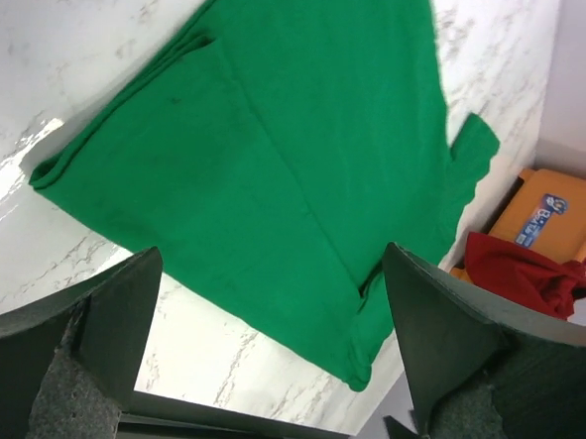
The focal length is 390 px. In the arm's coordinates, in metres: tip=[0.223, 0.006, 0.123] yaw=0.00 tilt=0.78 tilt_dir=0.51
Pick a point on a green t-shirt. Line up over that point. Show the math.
Green t-shirt: at (307, 143)
Spot straight below the gripper: (143, 161)
Gap right in the image ≈ 0.136 m
Gap up in the image ≈ -0.026 m, ignoring height (the point only appears above the landing spot because of the viewpoint)
Image right, in the arm's axes = (cos(yaw), sin(yaw)) = (cos(0.00), sin(0.00)) = (1.000, 0.000)
Image up, in the arm's axes = (-sin(yaw), cos(yaw)) = (0.000, 1.000)
Move = gap right · image right + gap up · image up = 0.136 · (1.000, 0.000) + (-0.026) · (0.000, 1.000) = (0.136, -0.026) m
Target = tip + move = (0.223, 0.006) + (0.136, -0.026) = (0.359, -0.020) m
Length of the move = √(0.136² + (-0.026)²) = 0.138 m
Already lined up (within 0.02 m)? 0.138 ≥ 0.02, so no
